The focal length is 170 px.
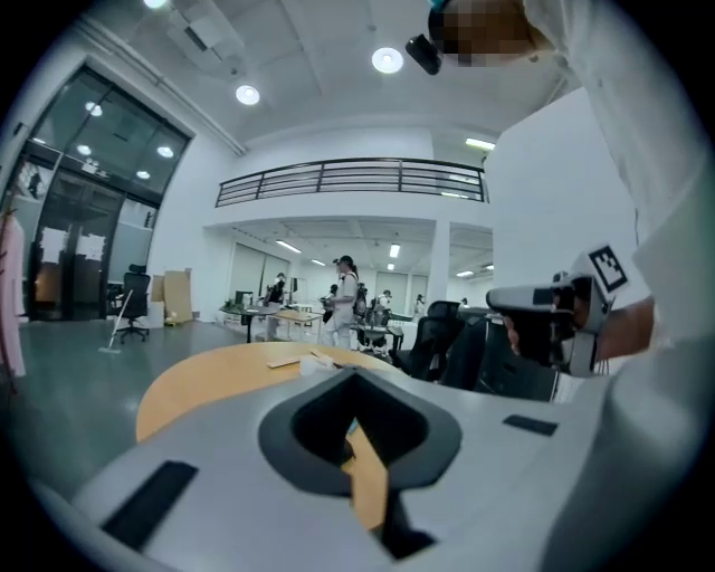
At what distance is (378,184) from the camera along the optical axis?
2.758m

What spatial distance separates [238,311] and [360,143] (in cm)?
379.6

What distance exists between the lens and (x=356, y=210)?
8.520ft

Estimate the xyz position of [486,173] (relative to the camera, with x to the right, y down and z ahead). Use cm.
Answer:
(235.9, -206.8, 231.5)

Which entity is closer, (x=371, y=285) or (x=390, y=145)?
(x=390, y=145)

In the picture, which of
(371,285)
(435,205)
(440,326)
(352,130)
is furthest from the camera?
(371,285)

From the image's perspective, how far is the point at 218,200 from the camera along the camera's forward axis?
3262 millimetres

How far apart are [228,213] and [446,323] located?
4495 mm

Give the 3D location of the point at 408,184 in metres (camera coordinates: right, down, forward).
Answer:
(0.887, -1.792, 2.661)

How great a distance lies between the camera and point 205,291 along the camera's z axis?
3.276 metres

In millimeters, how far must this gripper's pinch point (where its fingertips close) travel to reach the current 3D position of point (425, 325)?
1341

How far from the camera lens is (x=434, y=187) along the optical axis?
8.559 feet

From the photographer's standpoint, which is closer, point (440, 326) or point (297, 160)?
point (440, 326)

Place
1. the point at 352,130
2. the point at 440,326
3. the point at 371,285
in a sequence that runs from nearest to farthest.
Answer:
1. the point at 440,326
2. the point at 352,130
3. the point at 371,285

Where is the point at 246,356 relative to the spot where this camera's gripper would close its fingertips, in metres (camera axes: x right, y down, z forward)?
(-0.559, 0.297, 0.597)

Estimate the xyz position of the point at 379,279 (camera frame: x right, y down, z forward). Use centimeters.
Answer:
(65.8, -18.9, 521.9)

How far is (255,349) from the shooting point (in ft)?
2.747

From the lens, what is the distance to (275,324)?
141.82 inches

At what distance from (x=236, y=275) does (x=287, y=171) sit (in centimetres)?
308.5

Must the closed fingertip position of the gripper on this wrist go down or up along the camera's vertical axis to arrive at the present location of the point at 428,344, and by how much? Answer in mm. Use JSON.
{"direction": "down", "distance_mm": 470}

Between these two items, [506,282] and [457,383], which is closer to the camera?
[457,383]

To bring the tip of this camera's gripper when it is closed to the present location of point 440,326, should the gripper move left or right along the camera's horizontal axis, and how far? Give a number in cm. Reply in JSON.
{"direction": "right", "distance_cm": 69.4}

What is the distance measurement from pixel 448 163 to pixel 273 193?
11.571 ft

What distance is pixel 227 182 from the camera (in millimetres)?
3221

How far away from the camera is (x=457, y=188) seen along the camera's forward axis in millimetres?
2557

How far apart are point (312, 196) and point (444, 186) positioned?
93.78 inches

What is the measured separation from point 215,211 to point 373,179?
12.314 feet
